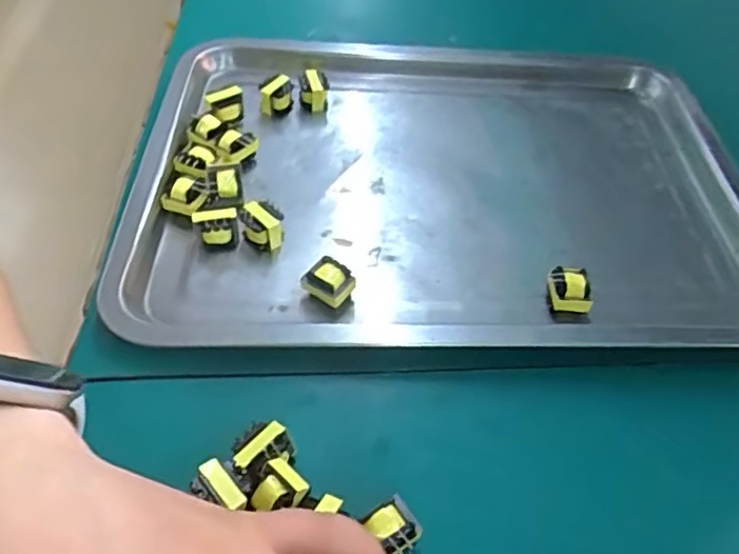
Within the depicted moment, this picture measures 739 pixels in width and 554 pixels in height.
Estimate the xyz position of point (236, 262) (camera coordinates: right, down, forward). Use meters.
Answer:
(-0.077, -0.008, 0.367)

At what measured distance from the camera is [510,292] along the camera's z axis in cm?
35.2

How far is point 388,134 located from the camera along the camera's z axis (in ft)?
1.458

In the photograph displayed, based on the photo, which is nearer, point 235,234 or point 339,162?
point 235,234

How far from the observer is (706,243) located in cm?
37.5

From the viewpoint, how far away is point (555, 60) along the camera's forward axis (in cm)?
48.1

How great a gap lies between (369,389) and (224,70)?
289 mm

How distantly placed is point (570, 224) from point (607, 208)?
1.18 inches

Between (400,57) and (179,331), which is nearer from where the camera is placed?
(179,331)

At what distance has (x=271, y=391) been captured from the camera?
0.313 meters

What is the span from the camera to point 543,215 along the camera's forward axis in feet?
1.291

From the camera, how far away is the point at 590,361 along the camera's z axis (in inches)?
12.85

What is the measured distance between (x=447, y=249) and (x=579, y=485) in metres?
0.147

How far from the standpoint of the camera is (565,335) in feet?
1.026

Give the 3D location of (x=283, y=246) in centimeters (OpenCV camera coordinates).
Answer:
(-5.1, -1.8, 37.4)

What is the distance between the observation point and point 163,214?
1.244 feet

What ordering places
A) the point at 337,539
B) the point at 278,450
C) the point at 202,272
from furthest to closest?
1. the point at 202,272
2. the point at 278,450
3. the point at 337,539

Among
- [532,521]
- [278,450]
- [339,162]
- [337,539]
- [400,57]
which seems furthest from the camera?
[400,57]

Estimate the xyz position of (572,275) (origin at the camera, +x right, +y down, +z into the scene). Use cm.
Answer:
(10.9, -0.1, 33.6)

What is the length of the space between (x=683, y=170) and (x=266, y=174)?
27.6cm

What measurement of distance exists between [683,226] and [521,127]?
0.426ft

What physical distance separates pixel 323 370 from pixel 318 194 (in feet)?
0.430

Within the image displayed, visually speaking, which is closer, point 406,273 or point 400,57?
point 406,273
